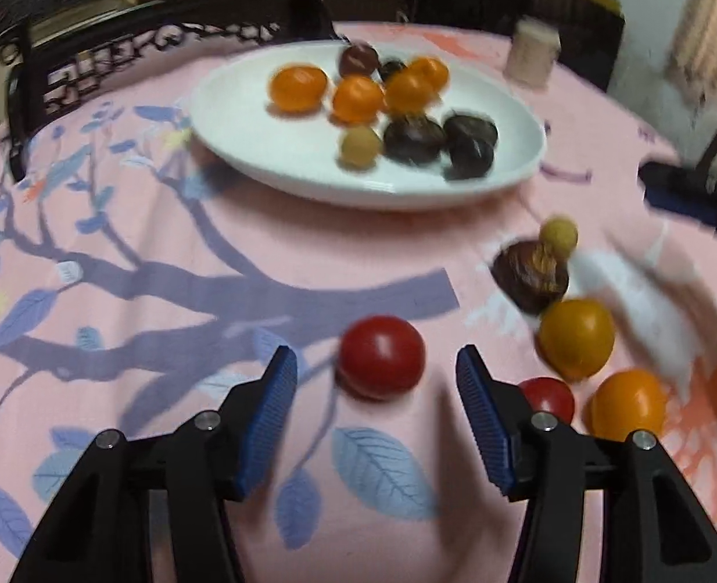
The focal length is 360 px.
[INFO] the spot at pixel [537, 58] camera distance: 339mm
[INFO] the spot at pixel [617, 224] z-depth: 218mm
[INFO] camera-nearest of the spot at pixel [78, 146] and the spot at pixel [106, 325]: the spot at pixel [106, 325]
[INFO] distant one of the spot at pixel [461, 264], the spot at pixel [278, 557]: the spot at pixel [461, 264]
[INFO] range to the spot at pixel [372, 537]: 101mm
